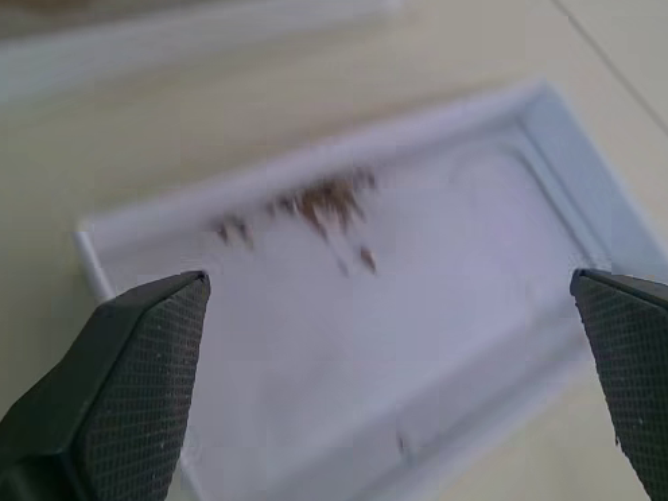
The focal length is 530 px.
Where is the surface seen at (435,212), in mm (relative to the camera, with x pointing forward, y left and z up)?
(200, -38, 14)

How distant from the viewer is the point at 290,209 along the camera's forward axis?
0.593 ft

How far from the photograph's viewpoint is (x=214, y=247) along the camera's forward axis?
0.17 meters

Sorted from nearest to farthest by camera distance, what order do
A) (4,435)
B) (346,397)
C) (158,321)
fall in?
(4,435), (158,321), (346,397)

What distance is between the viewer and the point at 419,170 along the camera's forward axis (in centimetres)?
20.8

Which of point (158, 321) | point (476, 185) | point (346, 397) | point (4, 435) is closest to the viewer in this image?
point (4, 435)

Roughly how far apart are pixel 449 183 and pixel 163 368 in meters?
0.16

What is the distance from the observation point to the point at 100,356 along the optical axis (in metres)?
0.07

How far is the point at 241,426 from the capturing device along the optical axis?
0.15 metres

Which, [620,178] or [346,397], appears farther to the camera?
[620,178]

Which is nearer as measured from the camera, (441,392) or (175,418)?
(175,418)

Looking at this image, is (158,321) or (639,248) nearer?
(158,321)

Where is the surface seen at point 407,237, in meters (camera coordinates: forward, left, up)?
(0.190, -0.026, 0.005)

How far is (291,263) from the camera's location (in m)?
0.17

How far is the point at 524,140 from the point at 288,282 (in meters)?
0.13

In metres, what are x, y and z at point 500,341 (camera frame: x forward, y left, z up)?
(0.182, -0.058, -0.031)

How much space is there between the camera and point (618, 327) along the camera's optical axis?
0.277 feet

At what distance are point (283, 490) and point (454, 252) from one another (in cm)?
10.1

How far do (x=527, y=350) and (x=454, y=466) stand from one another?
0.174 ft

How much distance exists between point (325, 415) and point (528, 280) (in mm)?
97

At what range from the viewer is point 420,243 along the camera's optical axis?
0.628 feet

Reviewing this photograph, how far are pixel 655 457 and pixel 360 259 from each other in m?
0.12

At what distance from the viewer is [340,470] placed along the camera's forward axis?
149mm
